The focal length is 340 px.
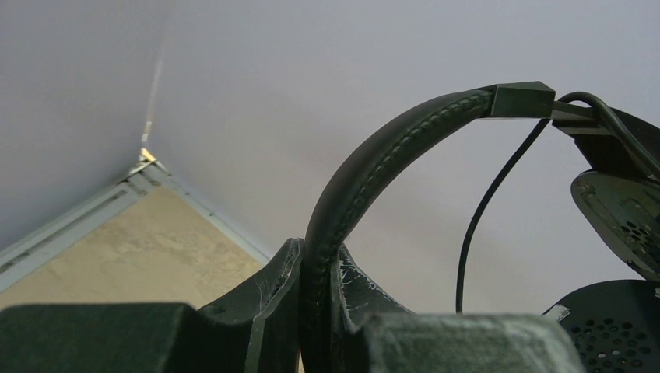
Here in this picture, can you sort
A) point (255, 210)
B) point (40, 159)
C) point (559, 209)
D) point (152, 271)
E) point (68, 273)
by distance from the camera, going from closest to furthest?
point (559, 209)
point (40, 159)
point (68, 273)
point (152, 271)
point (255, 210)

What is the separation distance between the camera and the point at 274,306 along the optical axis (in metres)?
0.074

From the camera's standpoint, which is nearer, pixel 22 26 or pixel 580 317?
pixel 580 317

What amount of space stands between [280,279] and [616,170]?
0.139 m

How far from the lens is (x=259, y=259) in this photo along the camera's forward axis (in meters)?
0.599

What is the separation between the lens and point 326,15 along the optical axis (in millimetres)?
356

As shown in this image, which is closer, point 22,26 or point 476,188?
point 22,26

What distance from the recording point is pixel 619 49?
0.282m

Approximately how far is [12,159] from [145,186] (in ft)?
0.689

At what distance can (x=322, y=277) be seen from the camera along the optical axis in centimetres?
10.3

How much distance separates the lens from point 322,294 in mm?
103

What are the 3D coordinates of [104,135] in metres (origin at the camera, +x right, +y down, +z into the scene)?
(-0.330, -0.077, 0.474)

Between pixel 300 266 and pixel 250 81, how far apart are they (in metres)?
0.378

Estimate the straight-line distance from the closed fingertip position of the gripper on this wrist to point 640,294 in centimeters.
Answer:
15.9

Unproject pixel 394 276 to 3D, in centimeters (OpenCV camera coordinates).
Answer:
(9.4, 13.5, 52.2)

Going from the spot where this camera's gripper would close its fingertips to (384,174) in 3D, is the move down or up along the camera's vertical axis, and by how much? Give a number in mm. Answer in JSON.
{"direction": "up", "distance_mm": 30}

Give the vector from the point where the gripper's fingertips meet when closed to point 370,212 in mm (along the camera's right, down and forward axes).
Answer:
(58, 7, 324)

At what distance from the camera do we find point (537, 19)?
29.2 cm

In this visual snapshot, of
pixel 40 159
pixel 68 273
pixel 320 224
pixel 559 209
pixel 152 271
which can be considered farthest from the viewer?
pixel 152 271

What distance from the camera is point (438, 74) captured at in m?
0.344

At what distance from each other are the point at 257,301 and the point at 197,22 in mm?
439

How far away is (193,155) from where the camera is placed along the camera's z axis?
1.827 ft

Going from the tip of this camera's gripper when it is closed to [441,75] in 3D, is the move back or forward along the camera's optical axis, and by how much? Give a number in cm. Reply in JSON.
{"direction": "forward", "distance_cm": 19.6}

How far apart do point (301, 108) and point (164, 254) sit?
31.6cm

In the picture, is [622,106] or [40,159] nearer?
[622,106]

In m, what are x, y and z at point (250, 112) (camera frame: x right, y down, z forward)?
(-0.117, -0.107, 0.459)

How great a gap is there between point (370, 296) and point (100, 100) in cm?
47.6
